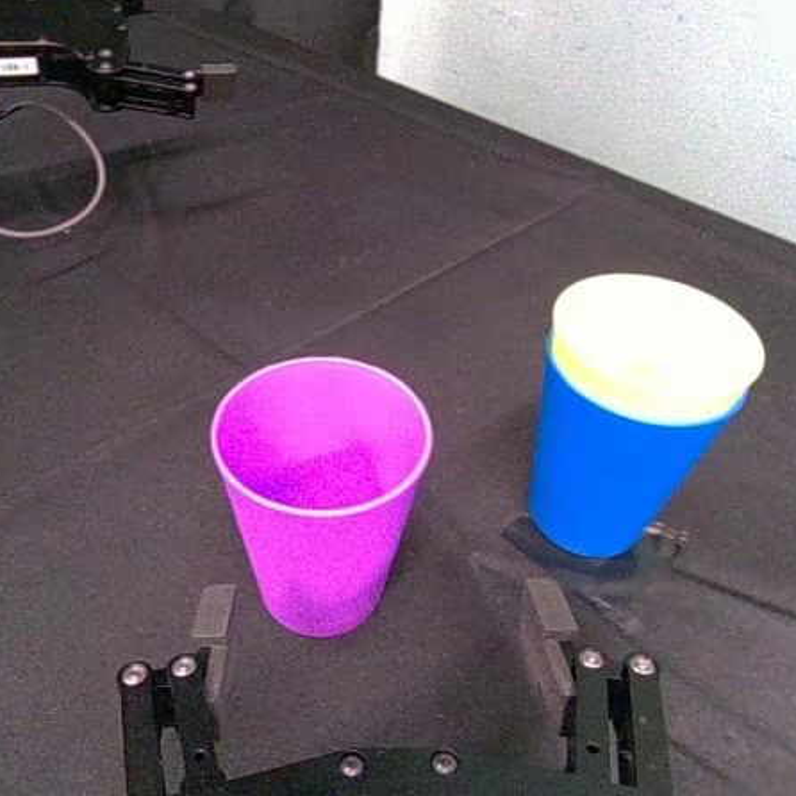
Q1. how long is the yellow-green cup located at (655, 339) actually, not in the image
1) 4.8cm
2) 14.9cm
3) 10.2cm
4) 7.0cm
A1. 3

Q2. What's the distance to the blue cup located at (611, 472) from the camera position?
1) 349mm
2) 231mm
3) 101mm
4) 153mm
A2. 2

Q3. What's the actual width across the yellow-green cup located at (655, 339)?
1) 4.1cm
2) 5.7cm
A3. 2

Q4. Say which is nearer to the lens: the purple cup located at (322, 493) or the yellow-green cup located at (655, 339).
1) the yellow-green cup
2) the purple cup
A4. 1

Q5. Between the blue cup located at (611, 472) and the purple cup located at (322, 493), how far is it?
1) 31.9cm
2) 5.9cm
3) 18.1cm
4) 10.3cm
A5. 4

